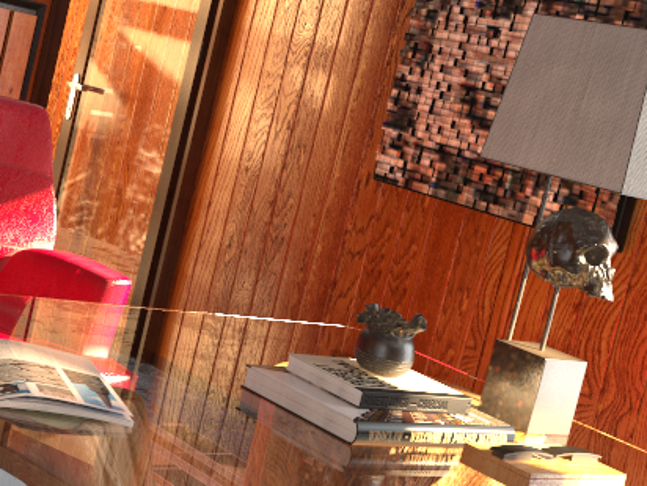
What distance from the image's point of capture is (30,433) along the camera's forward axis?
1782 mm

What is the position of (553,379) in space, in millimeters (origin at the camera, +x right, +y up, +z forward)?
(407, -242, 2561)

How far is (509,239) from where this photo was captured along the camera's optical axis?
157 inches

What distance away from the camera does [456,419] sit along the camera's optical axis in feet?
7.65

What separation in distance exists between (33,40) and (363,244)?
3.96 ft

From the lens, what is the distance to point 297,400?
88.4 inches

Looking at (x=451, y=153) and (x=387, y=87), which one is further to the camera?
(x=387, y=87)

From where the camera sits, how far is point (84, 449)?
1.78 m

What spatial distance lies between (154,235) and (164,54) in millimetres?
678

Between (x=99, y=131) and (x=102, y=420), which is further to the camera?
(x=99, y=131)

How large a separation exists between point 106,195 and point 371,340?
3.10 m

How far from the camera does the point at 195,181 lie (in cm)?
507

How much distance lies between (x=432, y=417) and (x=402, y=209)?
2032mm

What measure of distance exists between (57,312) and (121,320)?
0.44 ft

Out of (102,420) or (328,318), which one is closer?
(102,420)

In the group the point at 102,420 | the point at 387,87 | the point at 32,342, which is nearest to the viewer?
the point at 102,420

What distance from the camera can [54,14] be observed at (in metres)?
4.52

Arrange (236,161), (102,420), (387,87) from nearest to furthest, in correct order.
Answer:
1. (102,420)
2. (387,87)
3. (236,161)

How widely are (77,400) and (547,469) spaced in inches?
28.9

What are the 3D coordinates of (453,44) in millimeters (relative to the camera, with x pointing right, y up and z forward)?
(377, 581, 4118)

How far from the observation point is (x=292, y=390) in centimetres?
226

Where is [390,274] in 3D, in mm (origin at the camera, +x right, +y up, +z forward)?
(200, -94, 4306)

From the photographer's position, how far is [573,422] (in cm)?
276
